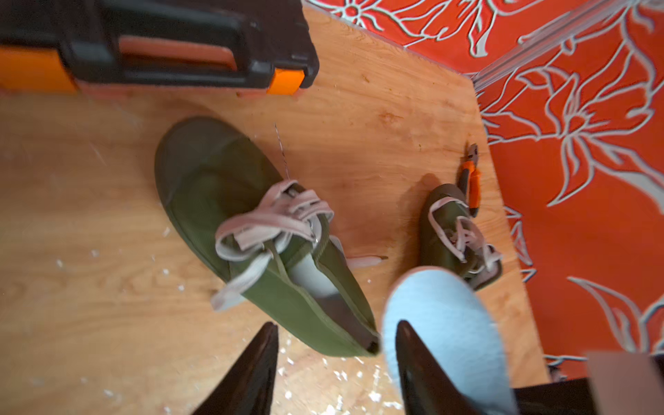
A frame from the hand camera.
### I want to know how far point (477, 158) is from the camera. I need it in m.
0.517 m

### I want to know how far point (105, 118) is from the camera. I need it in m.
0.197 m

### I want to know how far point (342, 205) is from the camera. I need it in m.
0.315 m

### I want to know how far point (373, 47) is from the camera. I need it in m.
0.422 m

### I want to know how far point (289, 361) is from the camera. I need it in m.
0.238 m

